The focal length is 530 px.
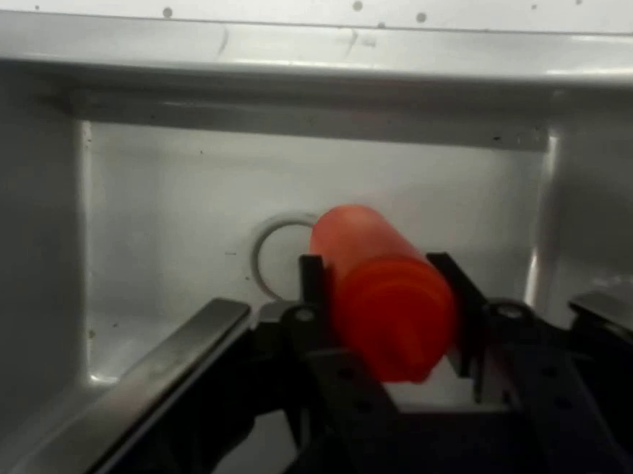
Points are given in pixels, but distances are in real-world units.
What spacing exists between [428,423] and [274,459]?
0.122 m

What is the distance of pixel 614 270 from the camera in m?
0.168

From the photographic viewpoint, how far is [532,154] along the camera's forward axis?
19.9 centimetres

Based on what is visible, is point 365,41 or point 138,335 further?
point 138,335

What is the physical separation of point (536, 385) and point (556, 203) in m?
0.122

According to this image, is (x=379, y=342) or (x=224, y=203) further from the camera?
(x=224, y=203)

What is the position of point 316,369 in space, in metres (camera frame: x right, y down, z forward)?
(0.000, 0.024, 0.098)

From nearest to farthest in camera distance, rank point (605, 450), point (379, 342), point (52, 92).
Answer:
1. point (605, 450)
2. point (379, 342)
3. point (52, 92)

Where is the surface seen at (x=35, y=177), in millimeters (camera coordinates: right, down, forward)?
(-111, -24, 206)

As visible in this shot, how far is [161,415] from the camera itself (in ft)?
0.296

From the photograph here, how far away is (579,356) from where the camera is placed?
11.8cm

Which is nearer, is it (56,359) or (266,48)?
(266,48)

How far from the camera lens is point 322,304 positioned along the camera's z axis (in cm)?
13.5

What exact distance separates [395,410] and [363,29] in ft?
0.339

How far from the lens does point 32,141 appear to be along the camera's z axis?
0.665ft

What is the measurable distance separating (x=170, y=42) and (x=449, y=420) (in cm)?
12.5

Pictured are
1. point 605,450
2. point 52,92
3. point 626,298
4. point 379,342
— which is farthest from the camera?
point 52,92

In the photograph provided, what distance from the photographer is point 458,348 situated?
0.482ft

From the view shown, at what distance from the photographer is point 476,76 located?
0.478 ft

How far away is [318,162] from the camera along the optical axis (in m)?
0.208

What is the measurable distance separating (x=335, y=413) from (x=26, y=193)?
0.173 metres

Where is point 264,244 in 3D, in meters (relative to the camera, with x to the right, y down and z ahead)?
(-0.021, 0.003, 0.216)

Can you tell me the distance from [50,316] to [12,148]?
73 mm
